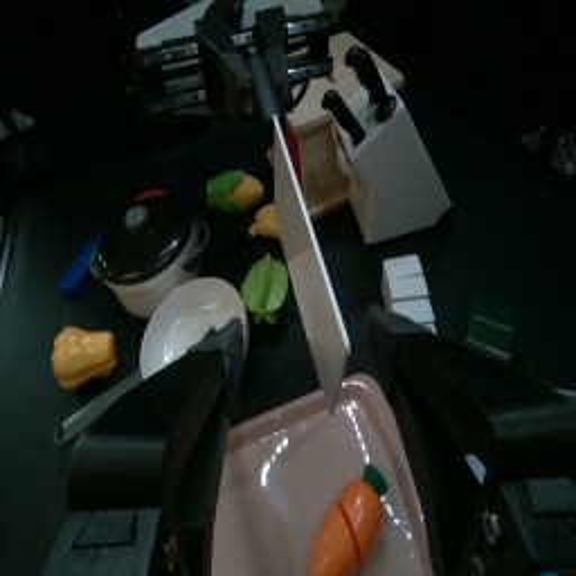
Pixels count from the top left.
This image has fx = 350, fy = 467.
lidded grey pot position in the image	(149,244)
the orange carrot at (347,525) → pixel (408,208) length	11 inches
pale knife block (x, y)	(388,163)
